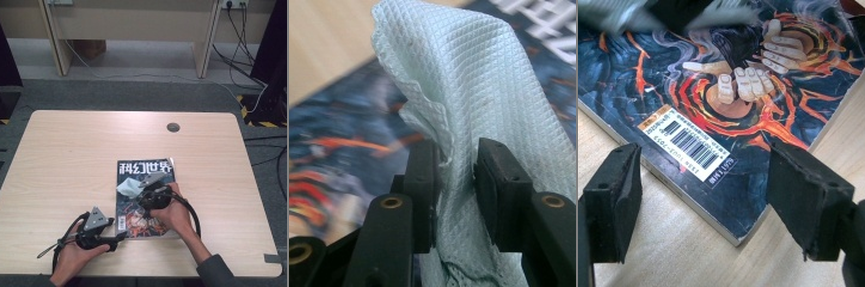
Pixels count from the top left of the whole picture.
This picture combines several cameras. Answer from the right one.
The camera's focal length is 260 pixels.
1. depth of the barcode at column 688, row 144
115 millimeters
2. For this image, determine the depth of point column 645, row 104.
122 millimeters
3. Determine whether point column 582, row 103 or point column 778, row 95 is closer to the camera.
point column 582, row 103
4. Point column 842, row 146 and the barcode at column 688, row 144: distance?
84 millimeters
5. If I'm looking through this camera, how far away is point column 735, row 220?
103 millimeters
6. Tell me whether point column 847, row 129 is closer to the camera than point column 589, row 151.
nope
